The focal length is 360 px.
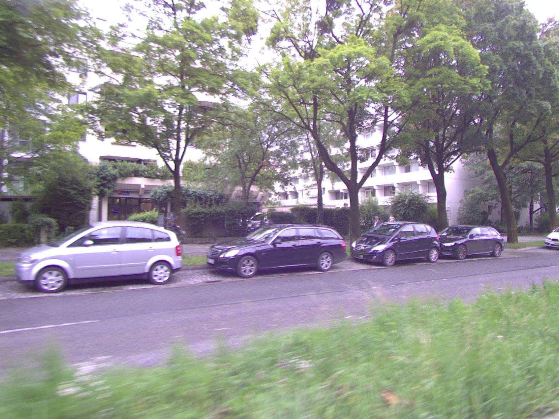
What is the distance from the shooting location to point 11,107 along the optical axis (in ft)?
41.0

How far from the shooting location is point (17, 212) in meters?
17.9

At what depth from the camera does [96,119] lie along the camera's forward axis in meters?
13.2

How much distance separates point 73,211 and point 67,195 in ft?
3.01

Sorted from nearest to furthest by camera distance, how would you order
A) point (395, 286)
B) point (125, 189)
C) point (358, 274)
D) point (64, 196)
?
point (395, 286), point (358, 274), point (64, 196), point (125, 189)

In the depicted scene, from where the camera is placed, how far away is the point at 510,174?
120ft

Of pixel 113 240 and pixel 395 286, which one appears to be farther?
pixel 113 240

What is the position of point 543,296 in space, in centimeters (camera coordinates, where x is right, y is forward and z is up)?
(352, 489, -112)

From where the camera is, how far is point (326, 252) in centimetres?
1197

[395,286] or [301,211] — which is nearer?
[395,286]

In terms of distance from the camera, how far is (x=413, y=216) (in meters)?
30.7

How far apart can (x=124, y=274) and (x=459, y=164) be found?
137ft

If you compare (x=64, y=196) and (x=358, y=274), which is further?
(x=64, y=196)

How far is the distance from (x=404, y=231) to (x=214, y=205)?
10.9m

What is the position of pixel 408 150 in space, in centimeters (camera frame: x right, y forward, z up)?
(885, 2499, 395)

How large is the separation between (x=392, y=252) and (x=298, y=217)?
13177 millimetres

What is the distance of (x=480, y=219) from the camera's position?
39.9 meters

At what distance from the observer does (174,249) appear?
933 cm

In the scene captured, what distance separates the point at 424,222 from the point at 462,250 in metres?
16.6

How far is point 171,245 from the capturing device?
928cm

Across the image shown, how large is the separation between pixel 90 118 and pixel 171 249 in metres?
7.26

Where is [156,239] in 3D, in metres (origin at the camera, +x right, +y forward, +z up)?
(-3.17, 9.09, -0.74)

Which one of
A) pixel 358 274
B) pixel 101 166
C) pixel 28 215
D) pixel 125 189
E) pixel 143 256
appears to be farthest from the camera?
pixel 125 189
